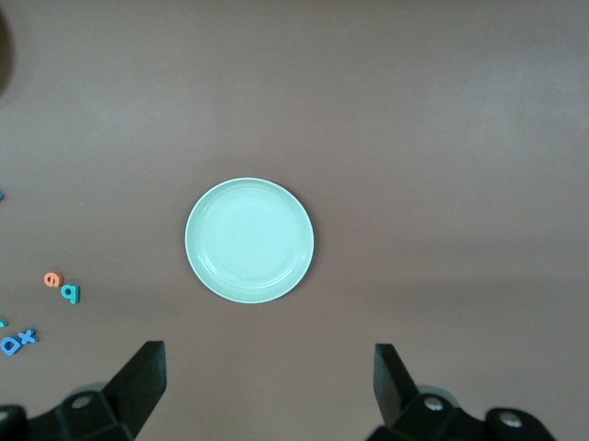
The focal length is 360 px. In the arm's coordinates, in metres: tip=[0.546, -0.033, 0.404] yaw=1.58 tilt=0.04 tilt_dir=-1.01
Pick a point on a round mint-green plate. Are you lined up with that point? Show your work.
Round mint-green plate: pixel (248, 239)
Where the gripper would land: (296, 225)
Gap right in the image ~ -0.075 m
Gap up in the image ~ -0.022 m
Image right, in the arm's axes = (cos(yaw), sin(yaw)) = (cos(1.58), sin(1.58)) = (-0.009, 1.000)
Image up, in the arm's axes = (-sin(yaw), cos(yaw)) = (-1.000, -0.009)
Move = gap right * image right + gap up * image up = -0.075 * (-0.009, 1.000) + (-0.022) * (-1.000, -0.009) = (0.023, -0.075) m
Target = tip + move = (0.546, -0.033) + (0.023, -0.075) = (0.569, -0.108) m
Length of the move = sqrt(0.023**2 + (-0.075)**2) = 0.078 m
Lined up (within 0.02 m)? 0.078 >= 0.02, so no
